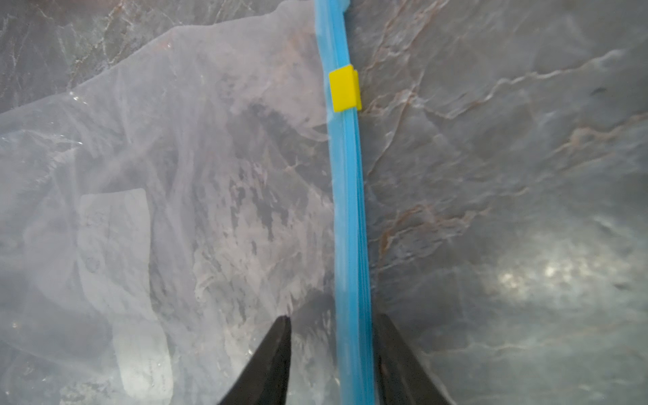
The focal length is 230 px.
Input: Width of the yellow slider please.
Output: Approx. 0.4 in
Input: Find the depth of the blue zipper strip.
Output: Approx. 3.6 in
